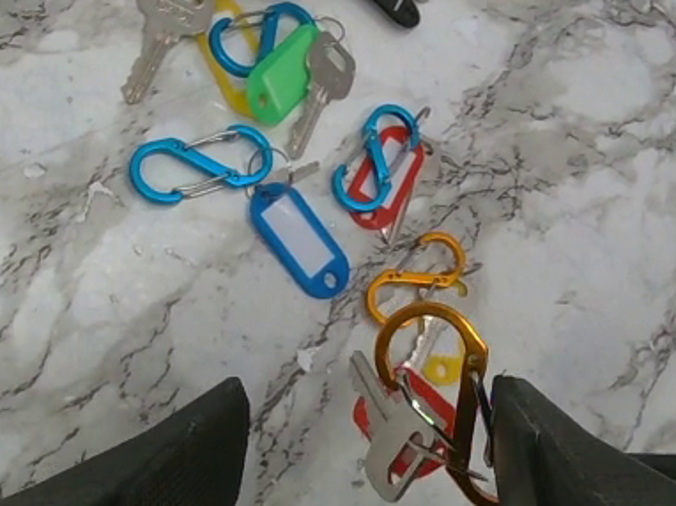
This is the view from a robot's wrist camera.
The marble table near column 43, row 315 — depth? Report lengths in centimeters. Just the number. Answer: 22.1
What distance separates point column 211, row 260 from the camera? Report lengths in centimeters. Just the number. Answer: 24.9
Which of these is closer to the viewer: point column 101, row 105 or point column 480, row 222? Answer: point column 101, row 105
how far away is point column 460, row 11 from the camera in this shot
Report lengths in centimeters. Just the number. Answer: 33.1
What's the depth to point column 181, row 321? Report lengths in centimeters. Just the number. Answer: 23.9
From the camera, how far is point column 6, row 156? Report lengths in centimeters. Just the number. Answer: 22.8
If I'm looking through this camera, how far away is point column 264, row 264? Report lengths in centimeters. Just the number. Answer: 25.7
